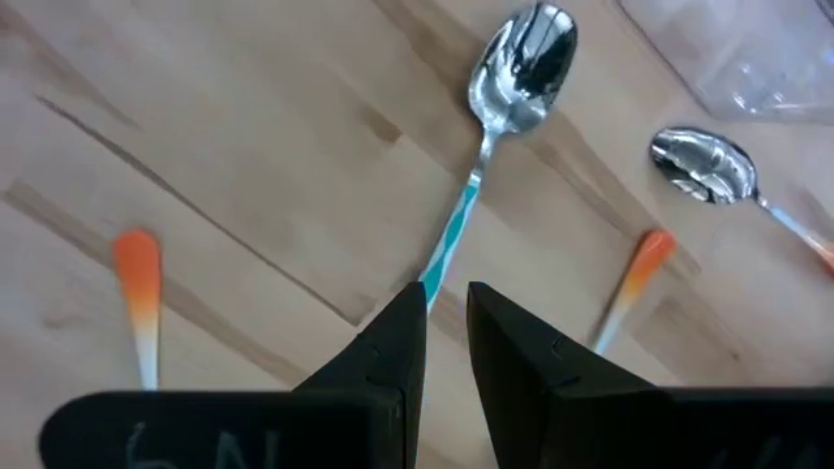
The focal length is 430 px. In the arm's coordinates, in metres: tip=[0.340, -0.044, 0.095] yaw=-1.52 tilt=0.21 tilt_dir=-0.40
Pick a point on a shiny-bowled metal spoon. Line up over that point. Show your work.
Shiny-bowled metal spoon: at (502, 111)
Where the gripper would land: (417, 235)
Offset right in the image ≈ 0.038 m
Offset up in the image ≈ 0.057 m
Image right, in the arm's axes = (cos(yaw), sin(yaw)) = (cos(-1.52), sin(-1.52)) = (0.051, -0.999)
Image up, in the arm's axes = (-sin(yaw), cos(yaw)) = (0.999, 0.051)
Move = offset right * image right + offset up * image up = 0.038 * (0.051, -0.999) + 0.057 * (0.999, 0.051) = (0.059, -0.035) m
Goal = tip + move = (0.340, -0.044) + (0.059, -0.035) = (0.399, -0.079) m
Length of the move = sqrt(0.059^2 + (-0.035)^2) = 0.069 m
Lined up before the move (within 0.02 m)? 0.069 >= 0.02, so no
